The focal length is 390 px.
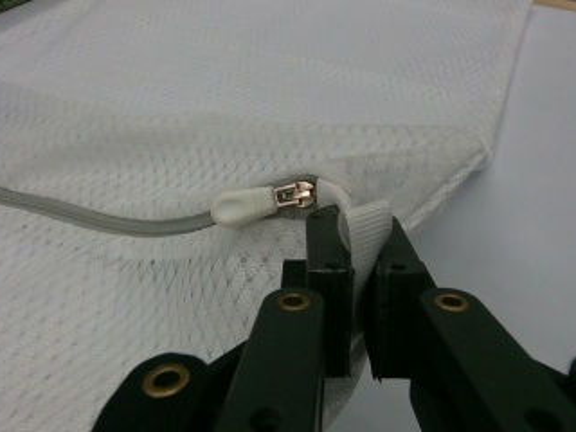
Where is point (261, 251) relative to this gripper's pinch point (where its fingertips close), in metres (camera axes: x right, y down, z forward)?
(-0.027, 0.008, 0.052)

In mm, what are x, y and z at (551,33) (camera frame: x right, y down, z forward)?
(226, -157, 317)

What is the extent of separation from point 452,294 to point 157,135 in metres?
0.195

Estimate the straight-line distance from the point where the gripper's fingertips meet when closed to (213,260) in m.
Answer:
0.078

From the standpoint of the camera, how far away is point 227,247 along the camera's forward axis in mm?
172

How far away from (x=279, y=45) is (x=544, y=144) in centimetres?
20.6

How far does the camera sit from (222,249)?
173 mm

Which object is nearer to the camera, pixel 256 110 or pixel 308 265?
pixel 308 265

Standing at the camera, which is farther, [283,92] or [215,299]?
[283,92]

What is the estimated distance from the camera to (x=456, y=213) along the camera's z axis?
0.628 ft

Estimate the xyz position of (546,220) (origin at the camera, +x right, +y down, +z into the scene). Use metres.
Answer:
(0.129, 0.002, 0.186)

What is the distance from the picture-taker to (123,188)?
0.683ft

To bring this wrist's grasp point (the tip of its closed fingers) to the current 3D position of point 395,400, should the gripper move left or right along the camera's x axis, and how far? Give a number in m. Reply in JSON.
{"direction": "right", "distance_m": 0.021}

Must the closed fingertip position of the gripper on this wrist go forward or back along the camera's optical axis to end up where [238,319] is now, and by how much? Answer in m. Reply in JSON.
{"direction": "forward", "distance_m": 0.037}

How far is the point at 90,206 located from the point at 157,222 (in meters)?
0.038

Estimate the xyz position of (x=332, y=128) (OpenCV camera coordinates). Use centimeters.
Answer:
(2.7, -5.2, 23.3)

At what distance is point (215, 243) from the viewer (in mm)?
176

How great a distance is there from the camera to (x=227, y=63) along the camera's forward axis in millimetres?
296

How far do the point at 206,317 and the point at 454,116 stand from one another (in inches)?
7.65

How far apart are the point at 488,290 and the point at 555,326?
2.8 cm

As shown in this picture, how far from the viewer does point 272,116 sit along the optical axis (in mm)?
250

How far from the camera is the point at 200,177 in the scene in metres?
0.206

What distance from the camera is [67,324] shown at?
16.1cm

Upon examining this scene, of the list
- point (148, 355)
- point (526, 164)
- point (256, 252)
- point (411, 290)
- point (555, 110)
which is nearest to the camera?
point (411, 290)

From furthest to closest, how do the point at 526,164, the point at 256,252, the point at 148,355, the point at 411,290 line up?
the point at 526,164
the point at 256,252
the point at 148,355
the point at 411,290

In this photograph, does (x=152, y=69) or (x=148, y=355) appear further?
(x=152, y=69)

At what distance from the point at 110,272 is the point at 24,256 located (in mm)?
43
